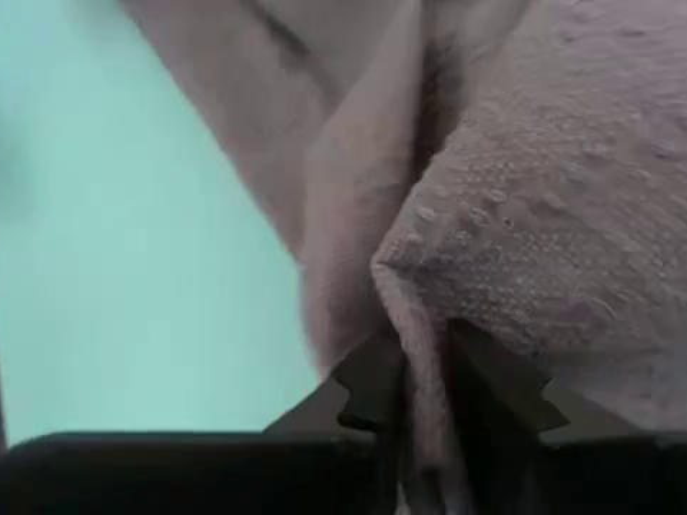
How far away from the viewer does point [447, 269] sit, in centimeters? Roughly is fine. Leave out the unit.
11
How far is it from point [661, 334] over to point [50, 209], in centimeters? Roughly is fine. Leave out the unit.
34
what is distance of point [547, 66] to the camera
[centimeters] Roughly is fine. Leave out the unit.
12
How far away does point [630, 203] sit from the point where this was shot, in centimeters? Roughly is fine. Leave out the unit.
11
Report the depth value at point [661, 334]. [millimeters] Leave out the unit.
114
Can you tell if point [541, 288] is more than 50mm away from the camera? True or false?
true
